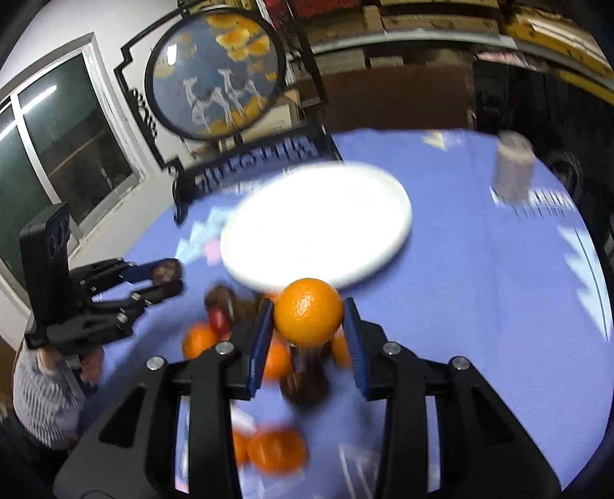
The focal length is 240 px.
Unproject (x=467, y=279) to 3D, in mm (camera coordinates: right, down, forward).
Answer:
(166, 37, 201)

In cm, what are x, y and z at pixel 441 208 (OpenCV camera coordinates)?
(18.7, -4.9, 28.7)

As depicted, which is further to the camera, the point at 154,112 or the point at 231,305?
the point at 154,112

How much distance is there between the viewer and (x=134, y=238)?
1106 mm

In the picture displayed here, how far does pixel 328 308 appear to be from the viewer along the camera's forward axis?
4.29 inches

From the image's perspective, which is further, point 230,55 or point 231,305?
point 230,55

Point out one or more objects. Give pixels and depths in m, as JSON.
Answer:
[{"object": "orange", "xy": [309, 311], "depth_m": 0.106}]

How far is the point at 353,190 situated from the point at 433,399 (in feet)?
0.99

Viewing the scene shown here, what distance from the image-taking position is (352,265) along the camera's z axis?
226 millimetres

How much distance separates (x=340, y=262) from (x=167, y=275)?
17.5cm

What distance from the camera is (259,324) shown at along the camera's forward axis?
9.7 centimetres

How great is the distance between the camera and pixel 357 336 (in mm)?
88

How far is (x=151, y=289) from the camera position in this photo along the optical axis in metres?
0.17

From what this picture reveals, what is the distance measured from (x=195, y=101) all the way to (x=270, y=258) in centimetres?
37.4

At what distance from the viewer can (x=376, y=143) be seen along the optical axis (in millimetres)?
487

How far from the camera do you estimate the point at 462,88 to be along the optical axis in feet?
2.19

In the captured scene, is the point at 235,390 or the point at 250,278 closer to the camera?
the point at 235,390

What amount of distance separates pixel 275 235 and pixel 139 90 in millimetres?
459
